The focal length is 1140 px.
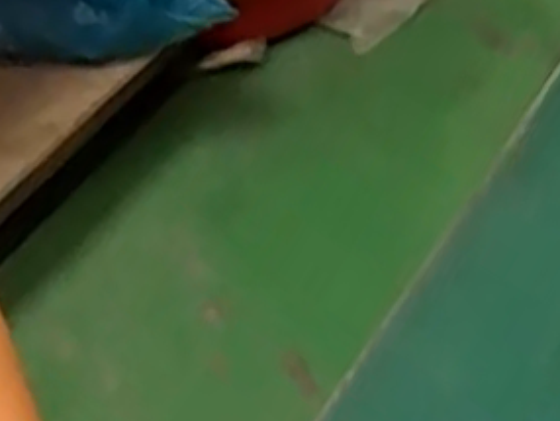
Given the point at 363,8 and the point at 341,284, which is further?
the point at 363,8

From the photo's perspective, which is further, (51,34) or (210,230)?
(210,230)

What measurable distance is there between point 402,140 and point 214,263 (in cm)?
28.6

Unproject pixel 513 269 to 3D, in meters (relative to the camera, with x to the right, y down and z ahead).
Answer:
(0.089, 0.022, 0.430)

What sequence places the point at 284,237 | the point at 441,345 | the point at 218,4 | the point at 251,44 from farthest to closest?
the point at 251,44 > the point at 284,237 > the point at 218,4 > the point at 441,345

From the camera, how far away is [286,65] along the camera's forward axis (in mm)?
1477

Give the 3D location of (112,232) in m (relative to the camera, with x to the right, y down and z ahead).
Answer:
(-0.207, 0.027, 1.407)

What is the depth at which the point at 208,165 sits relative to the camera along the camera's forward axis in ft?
4.691

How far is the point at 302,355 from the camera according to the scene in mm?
1209

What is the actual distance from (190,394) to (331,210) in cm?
28.2

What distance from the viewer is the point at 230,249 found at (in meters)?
1.326

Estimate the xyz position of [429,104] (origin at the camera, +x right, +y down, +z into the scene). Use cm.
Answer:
(18.9, -13.3, 143.7)

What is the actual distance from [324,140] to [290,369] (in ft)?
1.084

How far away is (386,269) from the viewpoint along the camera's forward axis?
125.4cm

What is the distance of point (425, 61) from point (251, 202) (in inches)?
12.08

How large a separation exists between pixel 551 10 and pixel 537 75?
10.6 cm

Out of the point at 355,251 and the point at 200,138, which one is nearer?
the point at 355,251

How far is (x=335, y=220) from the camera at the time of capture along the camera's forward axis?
1341mm

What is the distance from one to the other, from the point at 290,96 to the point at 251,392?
1.362 ft

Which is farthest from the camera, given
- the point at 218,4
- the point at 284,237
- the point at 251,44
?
the point at 251,44

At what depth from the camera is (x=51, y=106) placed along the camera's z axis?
1.192 m

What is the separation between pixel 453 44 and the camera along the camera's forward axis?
1492 mm

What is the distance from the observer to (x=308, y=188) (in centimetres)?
137.3
